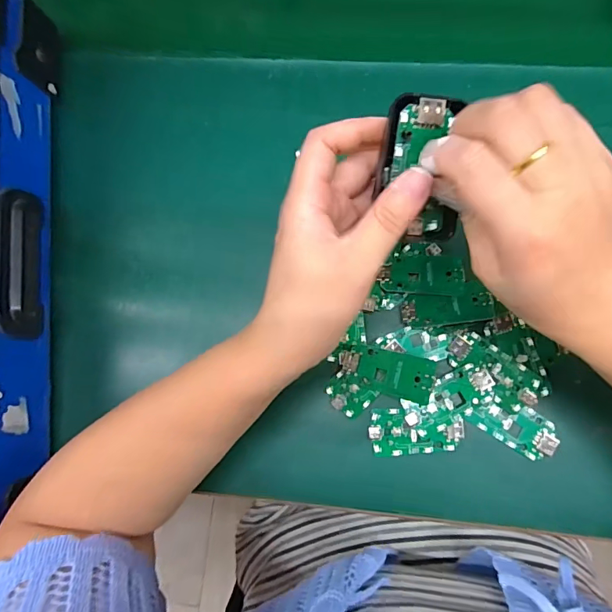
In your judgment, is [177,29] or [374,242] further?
[177,29]

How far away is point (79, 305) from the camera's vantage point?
1.171 feet

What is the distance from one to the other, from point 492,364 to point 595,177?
0.522 feet

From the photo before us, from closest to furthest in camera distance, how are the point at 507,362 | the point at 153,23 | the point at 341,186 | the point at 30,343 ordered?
the point at 341,186 → the point at 507,362 → the point at 30,343 → the point at 153,23

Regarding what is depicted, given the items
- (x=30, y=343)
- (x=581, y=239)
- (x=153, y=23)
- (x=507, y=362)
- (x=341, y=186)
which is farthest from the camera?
(x=153, y=23)

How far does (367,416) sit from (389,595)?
10.5cm

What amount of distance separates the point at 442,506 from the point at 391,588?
0.07 meters

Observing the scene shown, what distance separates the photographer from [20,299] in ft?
1.07

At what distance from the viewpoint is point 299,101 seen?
0.37m

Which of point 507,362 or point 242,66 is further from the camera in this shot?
point 242,66

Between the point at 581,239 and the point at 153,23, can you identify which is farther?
the point at 153,23

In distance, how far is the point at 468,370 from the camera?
0.30m

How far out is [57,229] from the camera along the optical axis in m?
0.37

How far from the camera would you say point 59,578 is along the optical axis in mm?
226

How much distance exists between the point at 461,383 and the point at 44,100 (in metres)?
0.40

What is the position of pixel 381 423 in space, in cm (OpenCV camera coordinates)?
(5.5, 8.3, 31.1)

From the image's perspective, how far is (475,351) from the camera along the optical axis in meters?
0.30

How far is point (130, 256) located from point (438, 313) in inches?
9.45

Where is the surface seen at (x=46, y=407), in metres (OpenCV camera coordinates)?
(-0.186, 0.073, 0.346)

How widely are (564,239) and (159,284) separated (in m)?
0.29

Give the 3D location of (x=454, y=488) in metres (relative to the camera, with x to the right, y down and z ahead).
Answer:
(0.108, 0.131, 0.310)

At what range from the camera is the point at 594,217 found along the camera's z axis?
16.8cm

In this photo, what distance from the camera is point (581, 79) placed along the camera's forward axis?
1.041ft
